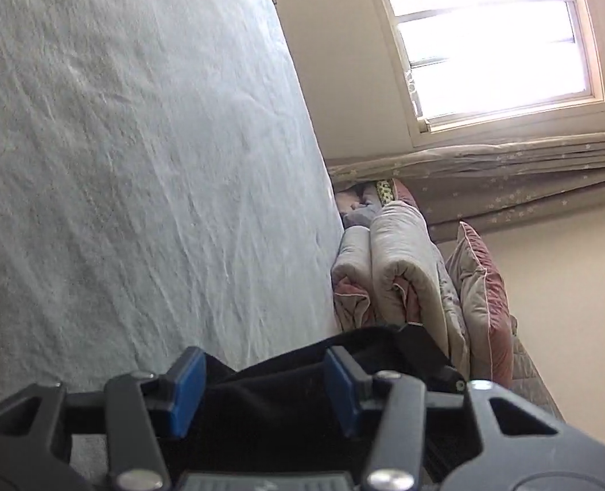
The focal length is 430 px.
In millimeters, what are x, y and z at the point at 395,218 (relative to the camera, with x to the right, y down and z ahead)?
(296, -87, 1346)

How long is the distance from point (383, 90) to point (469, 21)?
0.736 metres

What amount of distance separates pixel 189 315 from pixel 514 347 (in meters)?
1.541

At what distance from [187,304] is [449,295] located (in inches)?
43.11

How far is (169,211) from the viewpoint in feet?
1.142

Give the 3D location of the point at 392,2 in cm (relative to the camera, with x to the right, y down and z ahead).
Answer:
(55.8, -142.2, 219.8)

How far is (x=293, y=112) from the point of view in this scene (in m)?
1.069

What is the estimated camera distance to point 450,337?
1.117m

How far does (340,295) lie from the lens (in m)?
1.064

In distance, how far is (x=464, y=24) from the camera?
2.212 meters

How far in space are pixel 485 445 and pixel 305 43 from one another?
8.062ft

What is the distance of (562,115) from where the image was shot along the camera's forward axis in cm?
223.2

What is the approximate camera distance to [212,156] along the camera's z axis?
479mm

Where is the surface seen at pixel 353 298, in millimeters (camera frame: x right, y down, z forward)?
(129, 132, 1063)

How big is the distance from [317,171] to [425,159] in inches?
48.62

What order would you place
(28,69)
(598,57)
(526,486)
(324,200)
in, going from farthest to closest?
(598,57), (324,200), (28,69), (526,486)

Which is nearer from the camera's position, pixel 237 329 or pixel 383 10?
pixel 237 329

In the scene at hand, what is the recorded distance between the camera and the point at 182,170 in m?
0.394

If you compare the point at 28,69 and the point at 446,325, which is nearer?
the point at 28,69

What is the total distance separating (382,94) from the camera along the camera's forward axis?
233.3cm

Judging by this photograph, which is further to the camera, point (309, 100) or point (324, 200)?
point (309, 100)

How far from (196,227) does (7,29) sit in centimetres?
25.0

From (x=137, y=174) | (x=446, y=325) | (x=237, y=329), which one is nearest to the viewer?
(x=137, y=174)
